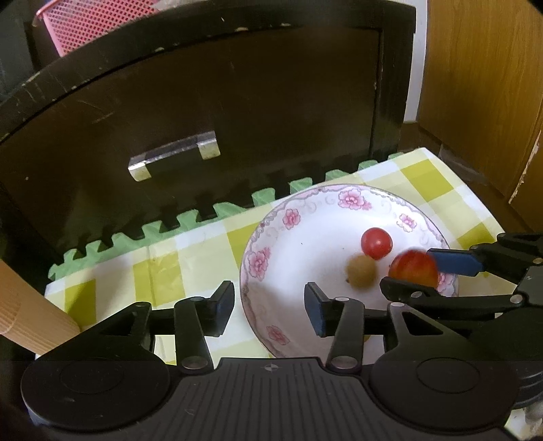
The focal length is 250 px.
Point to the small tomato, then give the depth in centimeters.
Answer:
(376, 243), 20.9 centimeters

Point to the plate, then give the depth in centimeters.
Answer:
[271, 333], 17.6 centimeters

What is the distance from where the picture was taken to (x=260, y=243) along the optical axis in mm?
221

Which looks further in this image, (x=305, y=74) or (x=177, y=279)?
(x=177, y=279)

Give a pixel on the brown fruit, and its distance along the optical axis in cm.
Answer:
(361, 275), 21.1 cm

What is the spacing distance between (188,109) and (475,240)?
33.3 centimetres

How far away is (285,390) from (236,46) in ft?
0.764

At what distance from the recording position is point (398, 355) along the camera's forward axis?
0.059 meters

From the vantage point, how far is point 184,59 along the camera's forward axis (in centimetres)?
17.1

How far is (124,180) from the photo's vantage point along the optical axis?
0.236m

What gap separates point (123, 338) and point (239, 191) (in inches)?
9.48

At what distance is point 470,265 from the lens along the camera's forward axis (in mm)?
137

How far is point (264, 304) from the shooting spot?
195 millimetres

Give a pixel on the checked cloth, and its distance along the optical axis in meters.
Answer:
(163,267), 0.248 meters

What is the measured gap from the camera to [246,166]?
0.271m

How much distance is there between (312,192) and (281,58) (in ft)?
0.435

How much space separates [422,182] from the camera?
10.83 inches

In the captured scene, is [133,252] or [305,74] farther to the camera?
[133,252]

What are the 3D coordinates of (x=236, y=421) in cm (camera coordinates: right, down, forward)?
(-0.7, 4.0, 4.1)

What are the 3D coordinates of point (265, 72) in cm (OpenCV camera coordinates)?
(-0.5, -14.3, 20.1)

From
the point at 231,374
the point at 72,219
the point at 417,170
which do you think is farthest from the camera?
the point at 417,170
